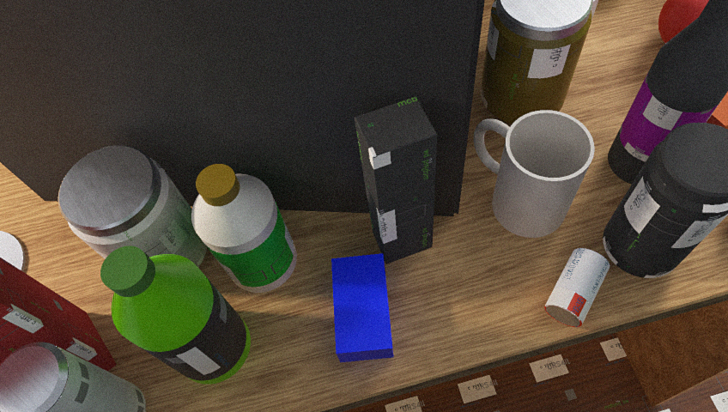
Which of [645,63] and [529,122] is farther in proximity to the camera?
[645,63]

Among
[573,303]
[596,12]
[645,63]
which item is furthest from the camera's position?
[596,12]

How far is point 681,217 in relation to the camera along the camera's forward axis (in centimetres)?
41.7

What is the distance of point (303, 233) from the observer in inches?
22.35

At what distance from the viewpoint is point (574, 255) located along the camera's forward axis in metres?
0.505

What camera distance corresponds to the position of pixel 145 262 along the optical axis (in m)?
0.363

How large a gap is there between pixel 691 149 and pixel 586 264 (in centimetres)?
13.1

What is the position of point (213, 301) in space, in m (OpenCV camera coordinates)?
(-0.111, 0.071, 0.424)

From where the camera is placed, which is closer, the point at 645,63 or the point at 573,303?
the point at 573,303

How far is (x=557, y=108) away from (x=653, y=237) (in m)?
0.191

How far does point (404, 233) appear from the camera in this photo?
19.69 inches

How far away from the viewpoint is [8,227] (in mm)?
600

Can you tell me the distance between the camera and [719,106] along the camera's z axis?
0.550 metres

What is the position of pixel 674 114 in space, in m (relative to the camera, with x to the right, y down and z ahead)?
(0.252, -0.074, 0.467)

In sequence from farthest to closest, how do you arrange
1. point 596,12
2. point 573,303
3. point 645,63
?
point 596,12
point 645,63
point 573,303

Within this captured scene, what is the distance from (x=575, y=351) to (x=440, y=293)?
38.91 inches

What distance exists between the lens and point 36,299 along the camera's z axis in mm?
442

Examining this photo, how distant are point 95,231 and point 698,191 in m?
0.439

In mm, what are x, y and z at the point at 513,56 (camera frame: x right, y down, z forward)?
(136, -136, 524)

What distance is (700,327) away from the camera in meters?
1.025

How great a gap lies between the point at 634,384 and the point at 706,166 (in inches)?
43.09

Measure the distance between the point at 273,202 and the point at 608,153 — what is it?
0.344m
